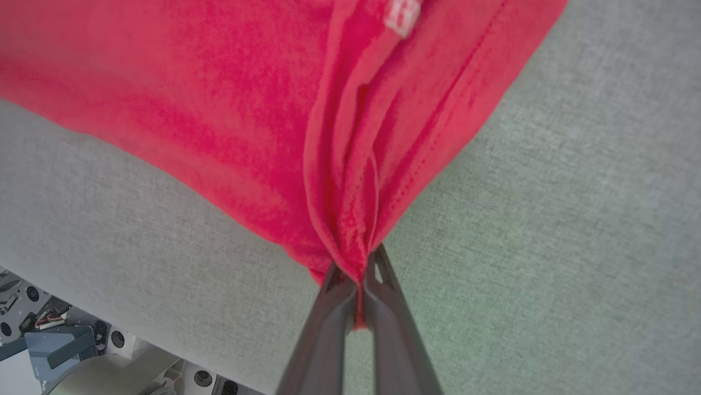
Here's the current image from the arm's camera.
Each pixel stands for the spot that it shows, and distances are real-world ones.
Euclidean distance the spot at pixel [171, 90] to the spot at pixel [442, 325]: 13.9 centimetres
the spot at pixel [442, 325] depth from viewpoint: 11.7 centimetres
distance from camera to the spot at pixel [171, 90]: 10.3 centimetres
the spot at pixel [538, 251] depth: 10.4 centimetres
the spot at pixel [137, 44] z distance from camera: 9.8 centimetres
